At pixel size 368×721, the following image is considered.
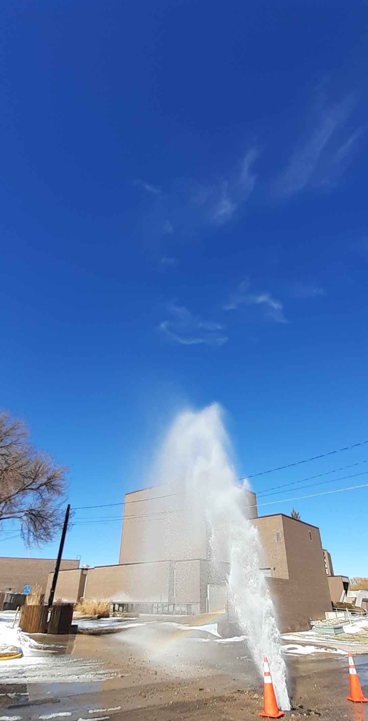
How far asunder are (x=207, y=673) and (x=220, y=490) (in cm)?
853

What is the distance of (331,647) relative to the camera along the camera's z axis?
19.1m

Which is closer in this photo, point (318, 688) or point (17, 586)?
point (318, 688)

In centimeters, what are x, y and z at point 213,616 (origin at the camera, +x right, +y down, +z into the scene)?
(198, 1742, 2748)

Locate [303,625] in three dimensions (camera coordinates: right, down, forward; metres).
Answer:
(8.81, 19.55, 29.73)

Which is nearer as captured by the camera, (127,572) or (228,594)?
(228,594)

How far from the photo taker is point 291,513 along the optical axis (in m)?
77.4

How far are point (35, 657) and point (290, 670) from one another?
7810mm

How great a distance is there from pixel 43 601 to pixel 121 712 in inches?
803

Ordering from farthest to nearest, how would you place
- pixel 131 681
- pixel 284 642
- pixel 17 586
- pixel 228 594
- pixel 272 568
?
pixel 17 586 → pixel 272 568 → pixel 228 594 → pixel 284 642 → pixel 131 681

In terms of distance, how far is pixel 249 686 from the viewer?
374 inches

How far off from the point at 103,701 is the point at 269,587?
22.6 metres

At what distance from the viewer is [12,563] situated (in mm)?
61969

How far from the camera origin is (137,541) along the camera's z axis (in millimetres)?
46719

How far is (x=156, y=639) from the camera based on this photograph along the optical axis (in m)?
19.3

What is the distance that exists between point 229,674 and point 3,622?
15.5m

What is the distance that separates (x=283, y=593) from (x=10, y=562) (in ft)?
162

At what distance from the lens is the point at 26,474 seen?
87.7 ft

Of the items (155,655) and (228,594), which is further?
(228,594)

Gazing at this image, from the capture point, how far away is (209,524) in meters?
39.8

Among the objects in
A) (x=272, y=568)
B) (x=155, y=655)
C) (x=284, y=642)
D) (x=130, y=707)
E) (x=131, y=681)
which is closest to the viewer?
(x=130, y=707)

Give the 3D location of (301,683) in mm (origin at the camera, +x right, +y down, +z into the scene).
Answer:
(3012, 8275, 10336)

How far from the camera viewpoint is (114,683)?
942 cm
